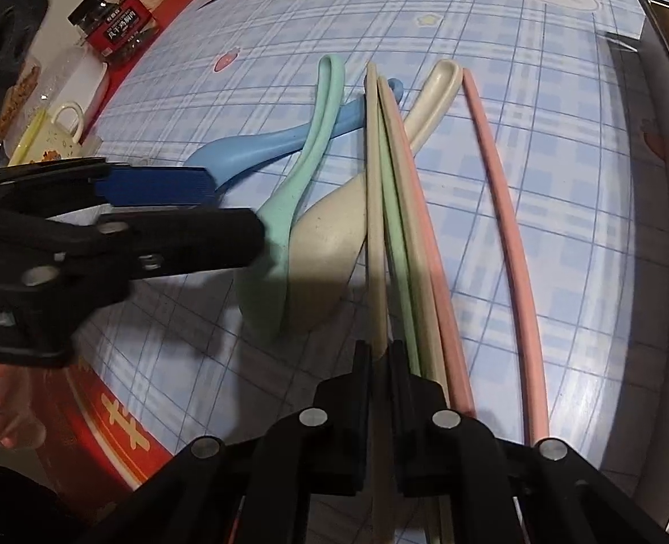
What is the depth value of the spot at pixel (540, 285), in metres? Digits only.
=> 0.116
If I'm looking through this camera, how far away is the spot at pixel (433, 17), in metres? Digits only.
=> 0.182
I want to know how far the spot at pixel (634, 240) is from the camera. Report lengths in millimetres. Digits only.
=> 103
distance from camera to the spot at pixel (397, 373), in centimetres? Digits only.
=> 9.6
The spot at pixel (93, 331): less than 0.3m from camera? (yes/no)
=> yes
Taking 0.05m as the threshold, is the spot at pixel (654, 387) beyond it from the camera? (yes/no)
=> yes
